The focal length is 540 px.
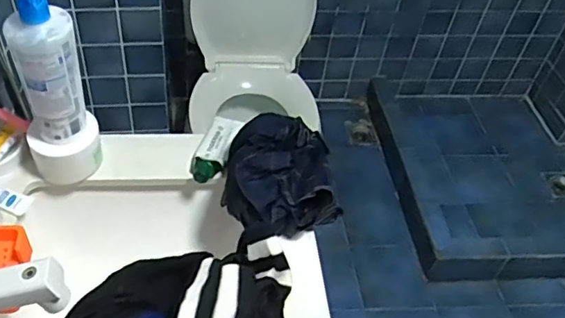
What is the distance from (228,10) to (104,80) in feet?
1.28

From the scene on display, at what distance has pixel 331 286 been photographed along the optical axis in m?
1.53

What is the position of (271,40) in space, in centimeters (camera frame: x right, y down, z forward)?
(-3.9, -34.2, 154.5)

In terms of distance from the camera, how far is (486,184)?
188.8 cm

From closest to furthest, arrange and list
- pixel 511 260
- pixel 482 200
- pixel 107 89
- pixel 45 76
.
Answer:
pixel 45 76 < pixel 107 89 < pixel 511 260 < pixel 482 200

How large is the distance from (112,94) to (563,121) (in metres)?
1.58

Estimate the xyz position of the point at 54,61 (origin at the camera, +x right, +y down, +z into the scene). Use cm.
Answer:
(-24.3, -10.4, 54.5)

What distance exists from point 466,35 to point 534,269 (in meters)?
0.81

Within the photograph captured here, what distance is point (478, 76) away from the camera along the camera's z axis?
2084 millimetres

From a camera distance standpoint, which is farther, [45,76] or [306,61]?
[306,61]

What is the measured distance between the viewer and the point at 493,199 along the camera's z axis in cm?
184.9

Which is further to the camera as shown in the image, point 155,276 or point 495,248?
point 495,248

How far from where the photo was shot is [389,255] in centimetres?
164.6

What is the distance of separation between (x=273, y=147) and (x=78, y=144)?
0.25 meters

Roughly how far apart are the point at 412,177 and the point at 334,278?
1.404 ft

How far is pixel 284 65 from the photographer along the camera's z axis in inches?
62.29

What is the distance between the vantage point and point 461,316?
1565 mm

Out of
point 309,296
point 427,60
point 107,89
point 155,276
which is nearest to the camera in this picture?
point 155,276

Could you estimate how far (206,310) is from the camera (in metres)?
0.35

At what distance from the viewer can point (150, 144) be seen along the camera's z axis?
2.436 feet

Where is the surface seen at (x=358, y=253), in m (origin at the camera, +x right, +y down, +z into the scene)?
(0.208, 0.266, 1.617)

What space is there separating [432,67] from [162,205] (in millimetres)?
1534

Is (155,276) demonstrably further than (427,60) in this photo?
No
